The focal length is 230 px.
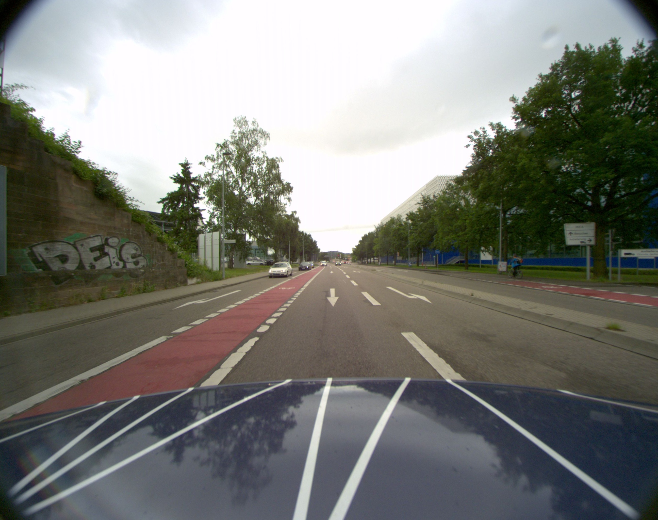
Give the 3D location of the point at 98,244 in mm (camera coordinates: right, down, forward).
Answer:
(-8693, -675, 8650)

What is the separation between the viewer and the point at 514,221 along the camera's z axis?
973 inches

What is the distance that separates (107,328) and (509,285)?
2023 centimetres

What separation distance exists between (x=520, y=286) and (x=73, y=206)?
22575 mm

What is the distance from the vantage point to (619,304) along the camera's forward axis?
359 inches

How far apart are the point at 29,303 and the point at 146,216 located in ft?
17.2

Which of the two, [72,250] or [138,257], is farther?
[138,257]

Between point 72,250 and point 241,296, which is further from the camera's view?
point 241,296

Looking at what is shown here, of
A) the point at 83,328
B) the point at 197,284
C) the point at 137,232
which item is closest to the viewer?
the point at 83,328

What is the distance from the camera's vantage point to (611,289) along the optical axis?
12470mm

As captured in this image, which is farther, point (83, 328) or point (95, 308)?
point (95, 308)

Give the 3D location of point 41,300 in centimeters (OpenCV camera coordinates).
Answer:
(-858, 112, 686)

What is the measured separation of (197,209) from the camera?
29.3 metres

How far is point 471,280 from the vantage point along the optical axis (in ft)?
63.2

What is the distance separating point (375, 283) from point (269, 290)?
7.21 metres

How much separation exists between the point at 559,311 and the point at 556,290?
22.6 feet

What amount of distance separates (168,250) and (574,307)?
1826 cm

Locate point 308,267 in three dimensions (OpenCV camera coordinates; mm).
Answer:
(-3565, 905, 38164)

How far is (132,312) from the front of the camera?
7647 mm

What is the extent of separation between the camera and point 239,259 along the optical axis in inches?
1475

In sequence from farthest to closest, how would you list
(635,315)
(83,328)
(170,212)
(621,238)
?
(170,212)
(621,238)
(635,315)
(83,328)

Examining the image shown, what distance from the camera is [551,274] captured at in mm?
26220

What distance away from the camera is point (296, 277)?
74.7 feet
